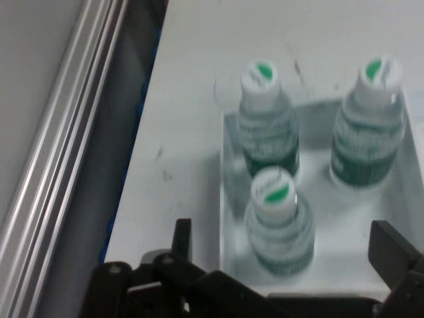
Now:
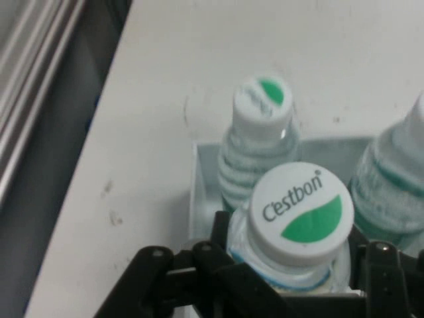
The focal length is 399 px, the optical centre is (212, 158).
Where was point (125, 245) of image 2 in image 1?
[176, 194]
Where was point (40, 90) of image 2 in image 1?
[100, 82]
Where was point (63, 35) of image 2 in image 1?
[112, 34]
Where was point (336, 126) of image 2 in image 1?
[336, 92]
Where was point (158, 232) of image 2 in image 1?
[199, 184]
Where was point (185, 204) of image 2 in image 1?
[218, 162]
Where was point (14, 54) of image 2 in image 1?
[77, 55]
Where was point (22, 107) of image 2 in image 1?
[88, 97]
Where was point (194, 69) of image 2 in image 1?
[219, 55]
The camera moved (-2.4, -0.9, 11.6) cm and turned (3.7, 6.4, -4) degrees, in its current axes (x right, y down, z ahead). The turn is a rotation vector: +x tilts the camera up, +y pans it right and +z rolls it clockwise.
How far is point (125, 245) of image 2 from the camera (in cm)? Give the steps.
In image 1: (176, 194)
Lens distortion: small
Without the rotation = (176, 194) rotated by (-3.7, -6.4, 4) degrees = (127, 217)
Shift in y = 217 - 245 = -28 px
Pixels from centre = 217 - 158 = 59 px
Depth = (focal length * move down - pixels from centre * move ahead) / shift = (399 * (-0.9) - 59 * 11.6) / (-28) = (-359.1 - 684.4) / (-28) = -1043.5 / (-28) = 37.3 cm
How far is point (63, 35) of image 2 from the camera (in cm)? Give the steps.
In image 1: (112, 34)
Lens distortion: small
Without the rotation = (112, 34) rotated by (-3.7, -6.4, 4) degrees = (74, 50)
Shift in y = 50 - 35 = 15 px
Pixels from centre = 50 - 158 = -108 px
Depth = (focal length * move down - pixels from centre * move ahead) / shift = (399 * (-0.9) - (-108) * 11.6) / 15 = (-359.1 - (-1252.8)) / 15 = 893.7 / 15 = 59.6 cm
